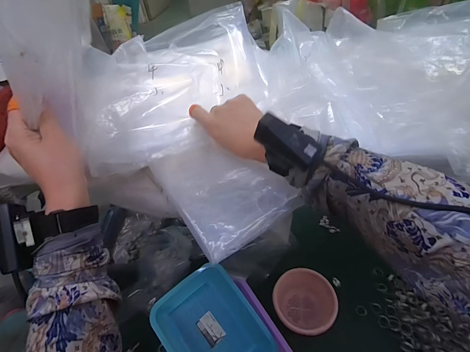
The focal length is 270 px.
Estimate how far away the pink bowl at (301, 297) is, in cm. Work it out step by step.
Edge pixels: (305, 268), (305, 335)
Physical size ≈ 17.3 cm
Size in the image = 335 - 268 = 67 px
Depth = focal length * physical size / size in the image = 270 * 17.3 / 67 = 69.7 cm
